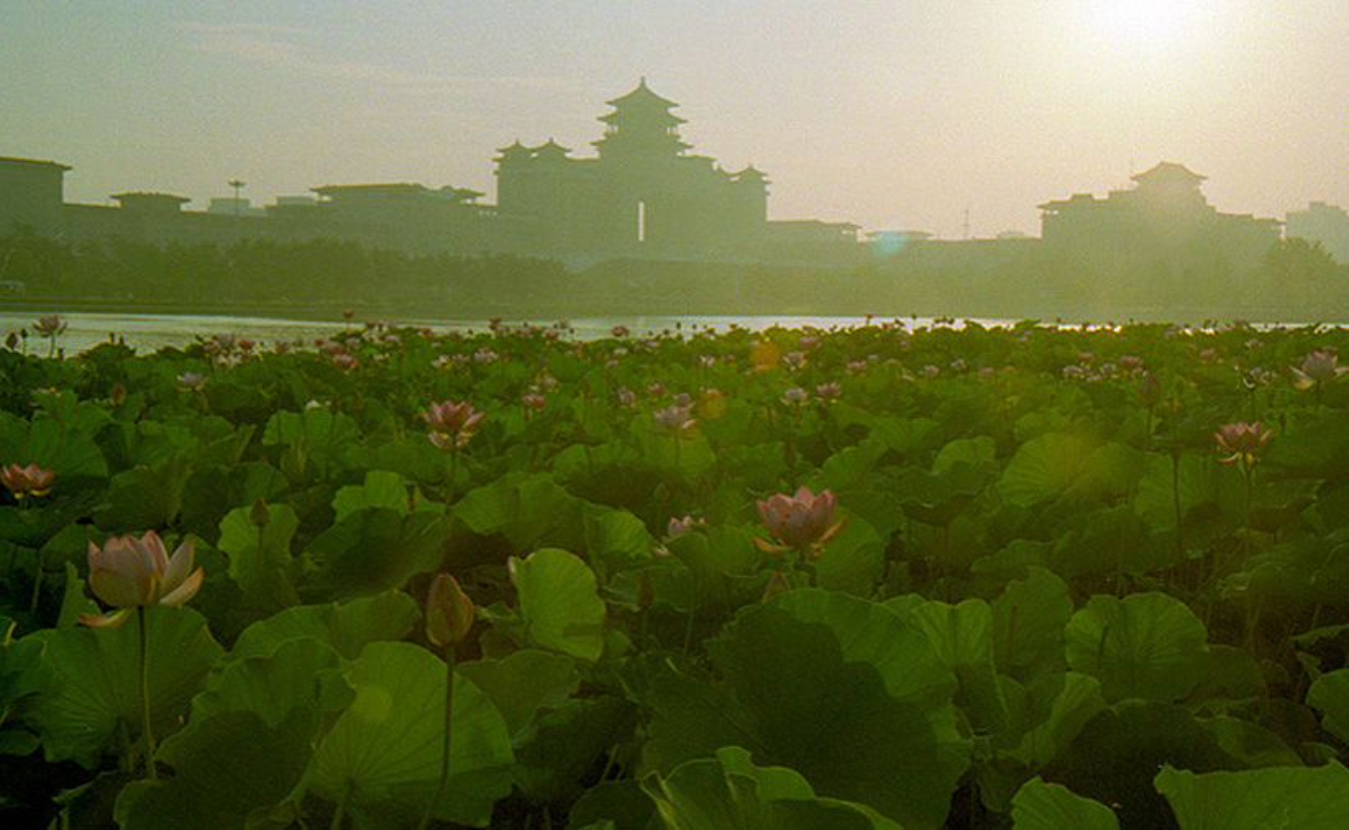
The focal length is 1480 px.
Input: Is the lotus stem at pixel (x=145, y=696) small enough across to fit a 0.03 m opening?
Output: yes
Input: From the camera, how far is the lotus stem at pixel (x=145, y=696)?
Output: 2.6 m
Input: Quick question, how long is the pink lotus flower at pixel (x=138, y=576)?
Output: 0.2 m
